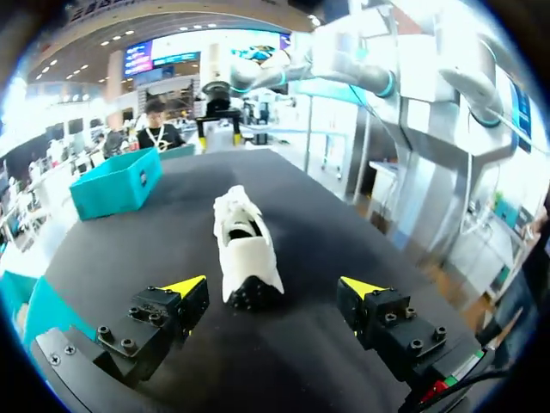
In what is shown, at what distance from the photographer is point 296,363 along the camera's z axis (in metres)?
0.170

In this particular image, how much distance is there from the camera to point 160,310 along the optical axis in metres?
0.055

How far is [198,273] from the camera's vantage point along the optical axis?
0.296 m

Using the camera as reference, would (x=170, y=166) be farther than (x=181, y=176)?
Yes

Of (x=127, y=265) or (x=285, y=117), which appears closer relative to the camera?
(x=127, y=265)

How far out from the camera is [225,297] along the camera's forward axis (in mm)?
245

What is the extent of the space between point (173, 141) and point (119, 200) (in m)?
1.266

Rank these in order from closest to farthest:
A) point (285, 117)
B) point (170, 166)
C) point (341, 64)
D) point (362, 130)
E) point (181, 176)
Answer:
point (341, 64)
point (181, 176)
point (170, 166)
point (362, 130)
point (285, 117)

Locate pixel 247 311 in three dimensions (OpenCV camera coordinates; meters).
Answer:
(-0.040, 0.150, 0.241)

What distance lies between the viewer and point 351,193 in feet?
7.344

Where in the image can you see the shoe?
(245,253)

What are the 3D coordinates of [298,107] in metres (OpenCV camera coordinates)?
(0.436, -1.790, 2.794)

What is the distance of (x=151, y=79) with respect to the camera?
4.149 metres

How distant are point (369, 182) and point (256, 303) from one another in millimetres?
2286

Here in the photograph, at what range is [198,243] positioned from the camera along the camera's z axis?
1.201 feet

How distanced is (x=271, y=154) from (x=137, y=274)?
0.944 m

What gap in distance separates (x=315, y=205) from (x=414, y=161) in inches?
17.84

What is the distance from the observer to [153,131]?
134.5 cm
